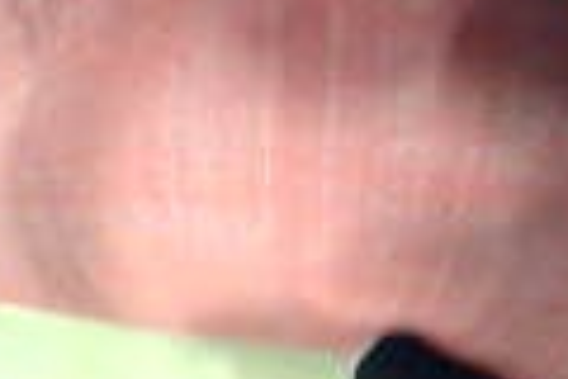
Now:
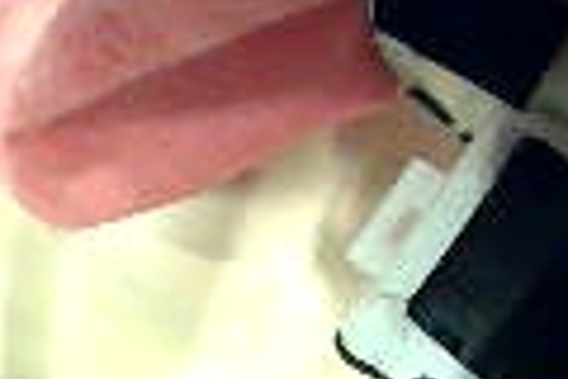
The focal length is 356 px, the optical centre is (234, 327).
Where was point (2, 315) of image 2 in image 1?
out of view
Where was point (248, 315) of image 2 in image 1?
out of view
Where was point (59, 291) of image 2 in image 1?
out of view
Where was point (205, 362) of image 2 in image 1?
out of view
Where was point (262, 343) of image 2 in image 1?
out of view
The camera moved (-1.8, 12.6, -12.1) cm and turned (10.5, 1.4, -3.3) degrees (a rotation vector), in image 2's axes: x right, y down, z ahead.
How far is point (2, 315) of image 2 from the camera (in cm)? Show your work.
Same point in image 1: out of view, so can't triangulate
Depth by eye: about 29.9 cm
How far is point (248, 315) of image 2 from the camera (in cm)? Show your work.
Same point in image 1: out of view, so can't triangulate
Depth by eye: about 24.0 cm
